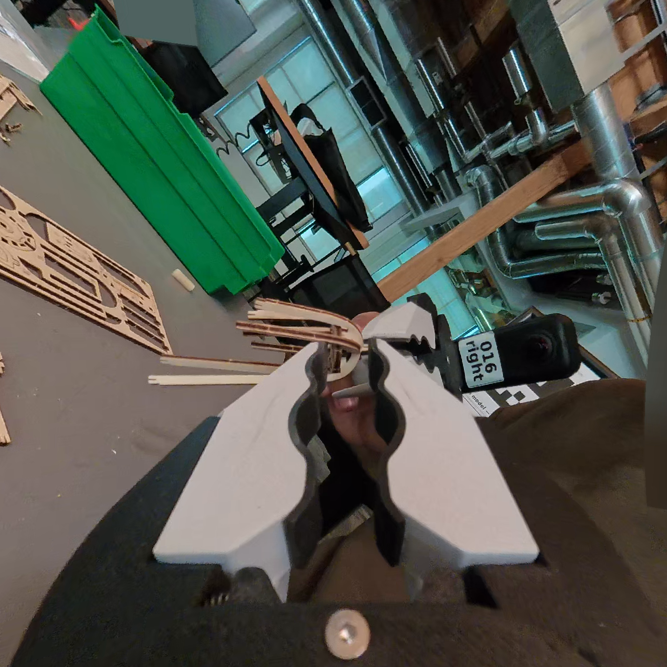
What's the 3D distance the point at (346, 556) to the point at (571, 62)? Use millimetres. I'd say 2921 millimetres.
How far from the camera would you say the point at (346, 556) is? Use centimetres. The camera is 23.5 centimetres from the point at (346, 556).
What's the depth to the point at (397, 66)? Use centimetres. 473.2 centimetres, roughly.
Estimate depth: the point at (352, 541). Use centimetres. The camera is 25.6 centimetres from the point at (352, 541).
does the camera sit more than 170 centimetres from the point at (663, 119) Yep
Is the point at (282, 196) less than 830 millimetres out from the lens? Nope
